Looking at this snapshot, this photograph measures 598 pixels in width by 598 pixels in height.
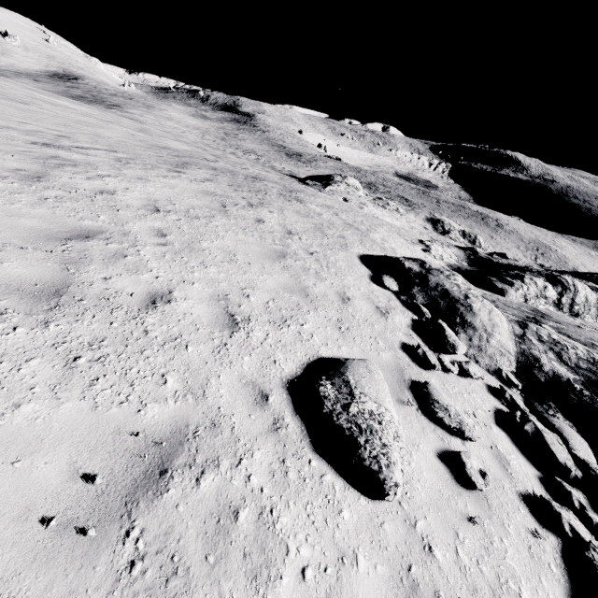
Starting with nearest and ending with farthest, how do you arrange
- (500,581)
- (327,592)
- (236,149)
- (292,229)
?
(327,592) → (500,581) → (292,229) → (236,149)

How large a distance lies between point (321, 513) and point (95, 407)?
236 centimetres

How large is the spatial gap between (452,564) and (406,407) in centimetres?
201

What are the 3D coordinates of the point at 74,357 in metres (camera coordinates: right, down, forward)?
(-2.31, 0.60, 3.07)

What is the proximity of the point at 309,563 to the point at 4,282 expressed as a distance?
4381mm

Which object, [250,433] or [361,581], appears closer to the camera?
[361,581]

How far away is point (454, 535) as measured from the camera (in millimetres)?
3369

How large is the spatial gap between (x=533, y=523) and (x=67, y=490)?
18.2 ft

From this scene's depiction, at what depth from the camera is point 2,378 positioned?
2637 millimetres

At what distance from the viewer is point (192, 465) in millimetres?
2732

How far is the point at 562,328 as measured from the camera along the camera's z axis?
38.6 feet

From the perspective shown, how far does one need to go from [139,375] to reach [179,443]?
35.0 inches

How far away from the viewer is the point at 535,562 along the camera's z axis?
361 cm

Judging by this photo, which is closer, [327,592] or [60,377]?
[327,592]

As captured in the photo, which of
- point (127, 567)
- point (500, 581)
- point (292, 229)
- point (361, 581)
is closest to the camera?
point (127, 567)

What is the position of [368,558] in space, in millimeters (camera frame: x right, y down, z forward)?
(643, 2393, 2760)

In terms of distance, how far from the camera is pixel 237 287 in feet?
18.0

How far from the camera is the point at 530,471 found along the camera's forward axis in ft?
16.6

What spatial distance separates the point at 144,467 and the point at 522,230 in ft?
196

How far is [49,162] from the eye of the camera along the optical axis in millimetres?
6930

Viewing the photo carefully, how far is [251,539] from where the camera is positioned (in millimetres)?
2482

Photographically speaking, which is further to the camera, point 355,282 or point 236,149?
point 236,149

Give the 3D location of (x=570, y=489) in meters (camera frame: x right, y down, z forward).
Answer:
(4.43, 3.11, 4.88)
